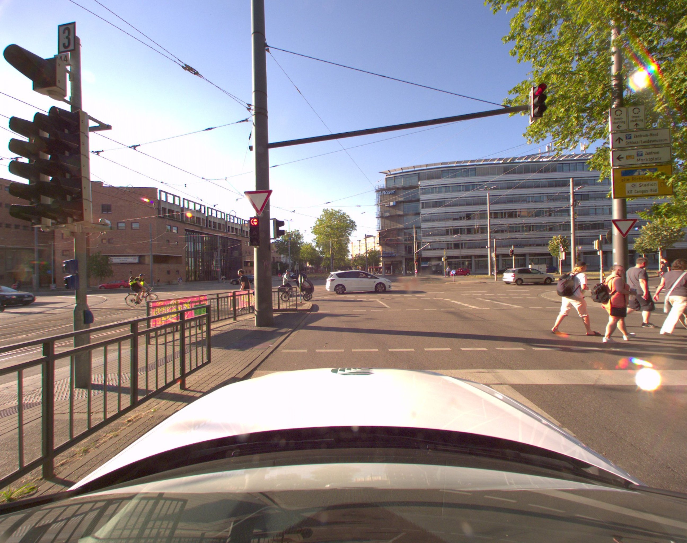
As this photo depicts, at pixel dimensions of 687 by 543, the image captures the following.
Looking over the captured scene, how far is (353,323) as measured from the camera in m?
7.76

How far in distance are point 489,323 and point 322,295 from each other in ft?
39.1

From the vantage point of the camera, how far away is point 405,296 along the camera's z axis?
50.4 feet

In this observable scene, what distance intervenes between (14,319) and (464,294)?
71.4 ft

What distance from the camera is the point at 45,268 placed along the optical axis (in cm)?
4558

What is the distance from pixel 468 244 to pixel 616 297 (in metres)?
57.7

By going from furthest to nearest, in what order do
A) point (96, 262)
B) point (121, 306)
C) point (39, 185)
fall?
1. point (96, 262)
2. point (121, 306)
3. point (39, 185)

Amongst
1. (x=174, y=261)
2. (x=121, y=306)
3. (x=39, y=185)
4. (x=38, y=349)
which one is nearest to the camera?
(x=39, y=185)

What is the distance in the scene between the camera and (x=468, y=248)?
191 feet

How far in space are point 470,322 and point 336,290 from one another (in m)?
11.5

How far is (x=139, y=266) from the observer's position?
52.7m

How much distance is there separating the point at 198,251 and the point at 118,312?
191ft

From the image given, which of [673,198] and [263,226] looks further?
[673,198]

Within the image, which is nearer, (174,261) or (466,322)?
(466,322)

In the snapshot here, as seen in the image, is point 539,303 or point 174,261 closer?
point 539,303

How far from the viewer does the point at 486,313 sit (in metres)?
8.87

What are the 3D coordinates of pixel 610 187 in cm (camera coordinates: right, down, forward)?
(1041, -323, 1023)

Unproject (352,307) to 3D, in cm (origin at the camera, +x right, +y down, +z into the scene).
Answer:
(19, 160, 1116)

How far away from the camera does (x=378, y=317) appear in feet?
27.7

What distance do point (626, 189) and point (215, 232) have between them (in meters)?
78.8

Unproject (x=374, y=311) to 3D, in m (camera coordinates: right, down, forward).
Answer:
(0.99, 1.56, 9.68)

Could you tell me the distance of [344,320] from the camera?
818cm

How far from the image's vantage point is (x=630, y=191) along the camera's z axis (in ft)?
32.9
